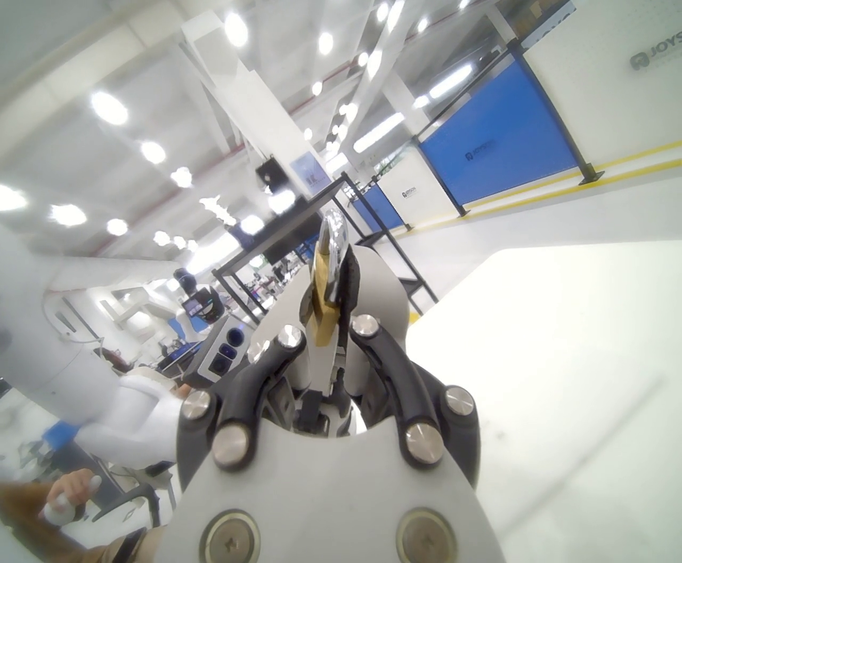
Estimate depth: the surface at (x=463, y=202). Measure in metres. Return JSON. {"answer_m": 2.82}
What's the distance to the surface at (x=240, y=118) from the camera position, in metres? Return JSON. {"answer_m": 4.08}
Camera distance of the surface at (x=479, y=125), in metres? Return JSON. {"answer_m": 2.14}
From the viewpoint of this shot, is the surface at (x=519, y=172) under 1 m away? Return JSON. {"answer": false}
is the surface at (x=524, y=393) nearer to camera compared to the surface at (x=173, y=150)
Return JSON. {"answer": true}
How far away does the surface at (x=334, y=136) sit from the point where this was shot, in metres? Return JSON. {"answer_m": 6.76}
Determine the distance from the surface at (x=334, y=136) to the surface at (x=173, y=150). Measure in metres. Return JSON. {"answer_m": 3.82}
